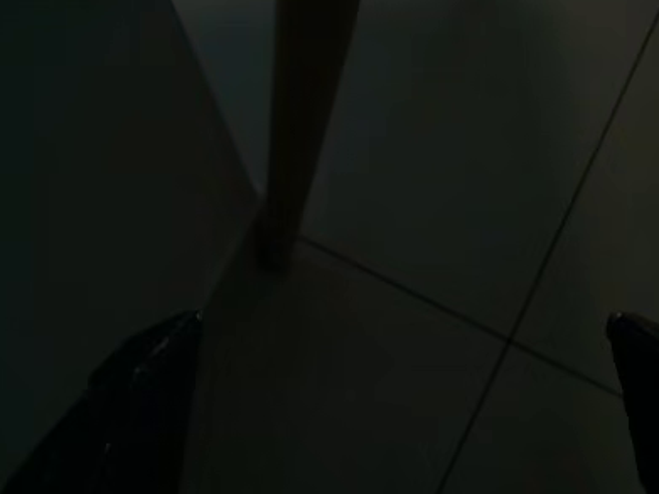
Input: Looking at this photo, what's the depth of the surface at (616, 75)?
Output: 81.1 cm.
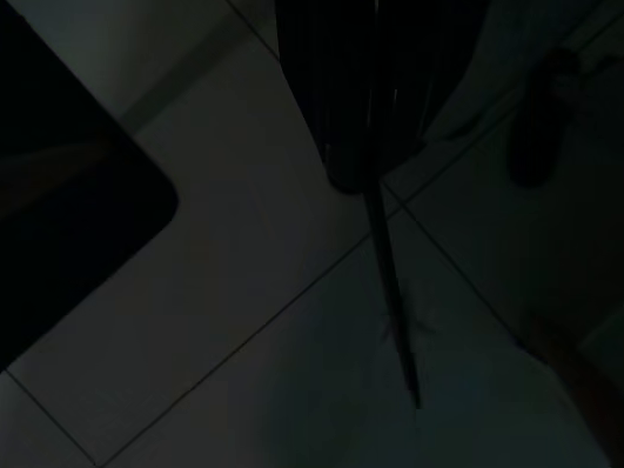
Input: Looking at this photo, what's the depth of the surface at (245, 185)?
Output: 68.2 cm.
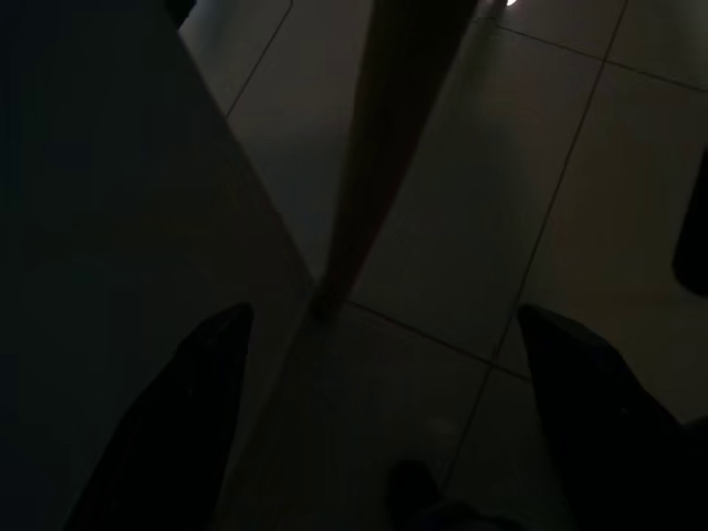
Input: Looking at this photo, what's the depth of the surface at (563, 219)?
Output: 74.2 cm.
